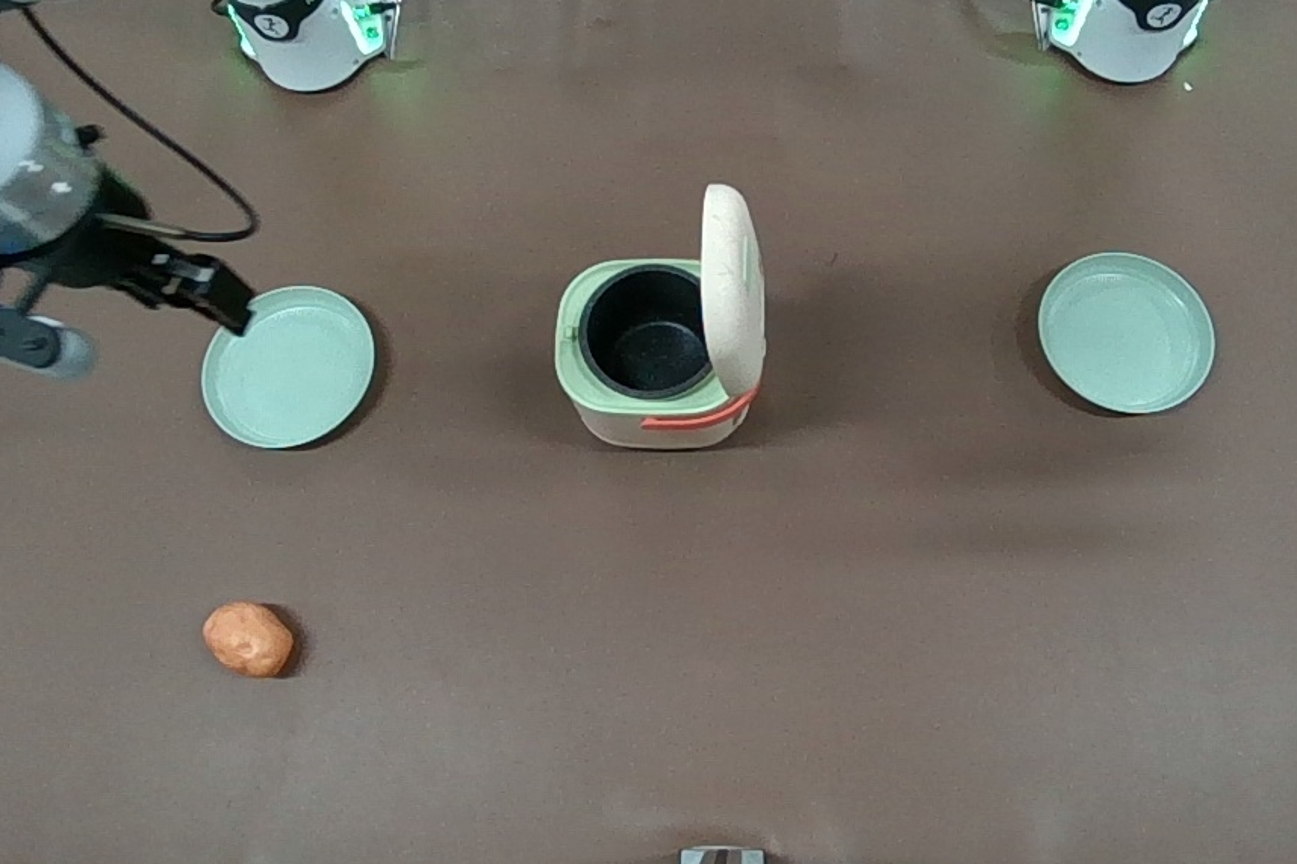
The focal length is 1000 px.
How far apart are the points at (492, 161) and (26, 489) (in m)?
0.65
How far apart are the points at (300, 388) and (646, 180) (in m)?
0.48
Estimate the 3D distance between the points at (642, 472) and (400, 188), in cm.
49.1
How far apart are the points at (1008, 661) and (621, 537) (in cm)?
42.5
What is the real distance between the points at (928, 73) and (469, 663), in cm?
91.4
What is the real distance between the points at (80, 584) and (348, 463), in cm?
30.5
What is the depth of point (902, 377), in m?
1.14
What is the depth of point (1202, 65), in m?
1.28
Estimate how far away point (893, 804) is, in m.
0.98
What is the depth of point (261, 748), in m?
1.01
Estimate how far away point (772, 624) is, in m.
1.05
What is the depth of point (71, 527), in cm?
109.9
